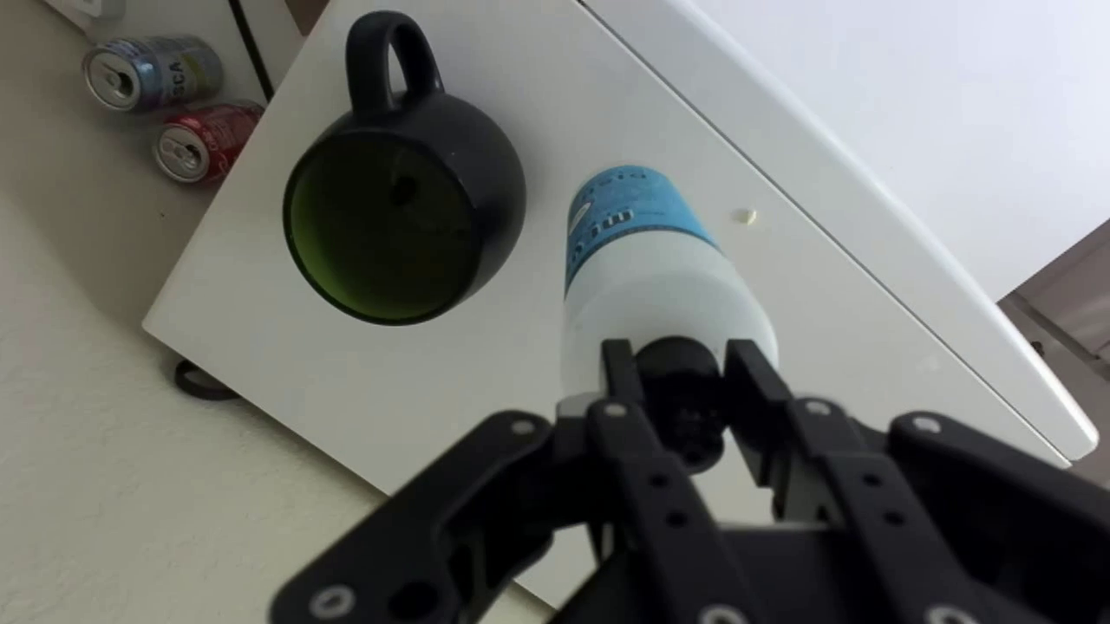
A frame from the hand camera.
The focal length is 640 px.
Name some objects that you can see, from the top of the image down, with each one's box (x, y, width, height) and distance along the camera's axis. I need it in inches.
black mug: [283, 11, 243, 314], 14.3 in
silver soda can: [82, 36, 141, 77], 21.9 in
red soda can: [153, 101, 111, 82], 22.5 in
black ring: [173, 359, 67, 42], 17.8 in

